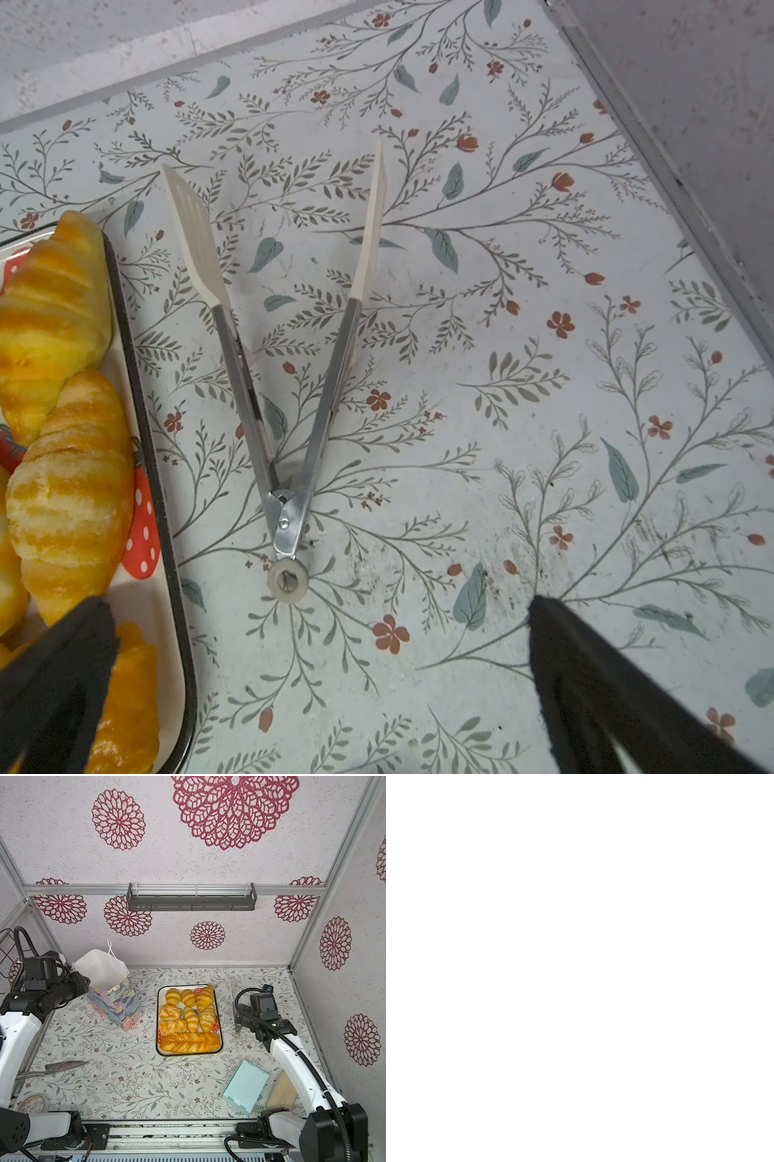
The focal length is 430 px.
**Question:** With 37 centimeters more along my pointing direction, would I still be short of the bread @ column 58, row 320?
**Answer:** nope

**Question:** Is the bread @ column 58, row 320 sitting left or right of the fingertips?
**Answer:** left

